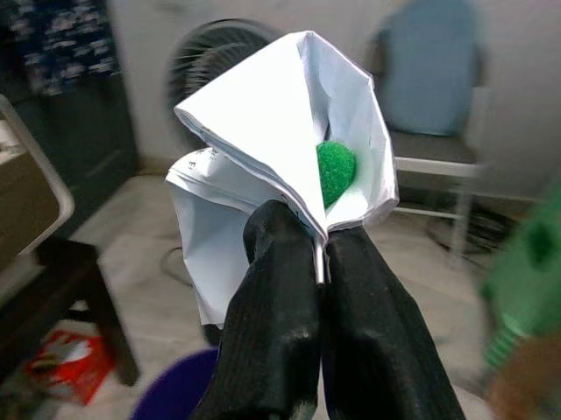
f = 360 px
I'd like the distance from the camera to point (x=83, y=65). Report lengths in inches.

Around 45.6 inches

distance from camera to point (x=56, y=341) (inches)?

Around 33.2 inches

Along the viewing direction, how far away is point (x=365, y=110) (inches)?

Around 3.9 inches

